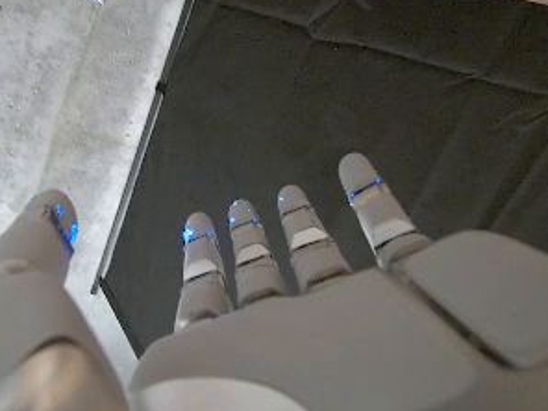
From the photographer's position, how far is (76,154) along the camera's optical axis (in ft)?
3.182

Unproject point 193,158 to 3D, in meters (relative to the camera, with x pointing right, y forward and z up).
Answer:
(-0.187, 0.910, 0.098)

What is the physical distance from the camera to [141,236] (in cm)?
100.4

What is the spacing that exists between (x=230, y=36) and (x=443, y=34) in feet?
1.425

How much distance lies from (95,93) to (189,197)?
0.340 meters

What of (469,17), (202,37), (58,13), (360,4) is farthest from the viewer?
(202,37)

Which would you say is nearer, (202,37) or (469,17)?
(469,17)

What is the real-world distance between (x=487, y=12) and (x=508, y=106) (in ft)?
0.402

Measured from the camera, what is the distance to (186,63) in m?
0.977

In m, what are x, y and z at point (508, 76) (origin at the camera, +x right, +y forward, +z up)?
(0.278, 0.571, 0.146)

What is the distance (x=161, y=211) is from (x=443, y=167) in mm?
611

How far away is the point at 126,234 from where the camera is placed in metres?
1.047

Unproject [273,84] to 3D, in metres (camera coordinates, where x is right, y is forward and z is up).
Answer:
(-0.009, 0.796, 0.212)

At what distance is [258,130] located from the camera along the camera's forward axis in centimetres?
80.1

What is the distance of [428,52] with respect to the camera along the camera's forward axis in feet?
2.073

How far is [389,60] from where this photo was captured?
2.177ft

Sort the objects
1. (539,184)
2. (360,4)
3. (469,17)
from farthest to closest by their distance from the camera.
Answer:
(360,4) > (469,17) > (539,184)

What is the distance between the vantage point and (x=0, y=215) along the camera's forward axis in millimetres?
901

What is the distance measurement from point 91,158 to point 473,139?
0.837 m

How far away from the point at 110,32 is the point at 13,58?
0.221 m

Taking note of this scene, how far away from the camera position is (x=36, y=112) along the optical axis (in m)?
0.856

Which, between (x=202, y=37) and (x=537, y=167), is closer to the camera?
(x=537, y=167)

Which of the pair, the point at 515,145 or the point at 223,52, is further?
the point at 223,52
